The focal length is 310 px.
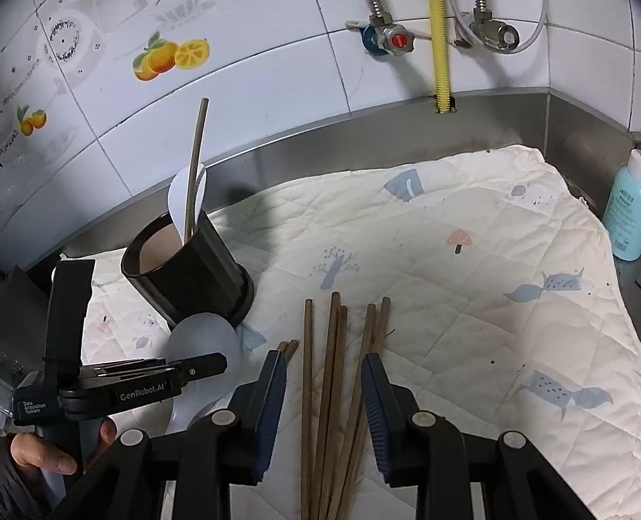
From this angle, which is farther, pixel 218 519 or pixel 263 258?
pixel 263 258

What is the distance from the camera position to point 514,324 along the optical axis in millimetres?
220

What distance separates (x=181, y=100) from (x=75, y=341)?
304 millimetres

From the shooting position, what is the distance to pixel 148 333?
1.108ft

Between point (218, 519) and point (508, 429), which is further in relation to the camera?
point (508, 429)

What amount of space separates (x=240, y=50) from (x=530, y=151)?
403 mm

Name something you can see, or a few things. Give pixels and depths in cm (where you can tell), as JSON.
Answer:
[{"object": "pump bottle", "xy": [632, 208]}, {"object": "loose chopsticks", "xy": [335, 413], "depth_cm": 21.4}, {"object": "counter", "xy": [630, 283]}, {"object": "quilted cloth", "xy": [470, 253], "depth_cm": 28.7}, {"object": "pot", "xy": [187, 268], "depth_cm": 25.2}]

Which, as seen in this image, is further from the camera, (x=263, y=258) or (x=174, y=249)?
(x=263, y=258)

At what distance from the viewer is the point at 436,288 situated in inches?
10.71

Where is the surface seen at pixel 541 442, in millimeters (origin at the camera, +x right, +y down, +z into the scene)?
(159, 128, 147)

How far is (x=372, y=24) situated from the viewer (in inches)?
10.11

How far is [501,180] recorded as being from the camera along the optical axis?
0.34m

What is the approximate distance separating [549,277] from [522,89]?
284mm

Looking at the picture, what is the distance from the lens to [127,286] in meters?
0.42

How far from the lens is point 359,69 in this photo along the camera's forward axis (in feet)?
1.04

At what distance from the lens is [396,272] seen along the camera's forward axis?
11.75 inches

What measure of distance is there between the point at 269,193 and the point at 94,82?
296 mm

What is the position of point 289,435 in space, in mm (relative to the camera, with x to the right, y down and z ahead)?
(-25, 139, 214)
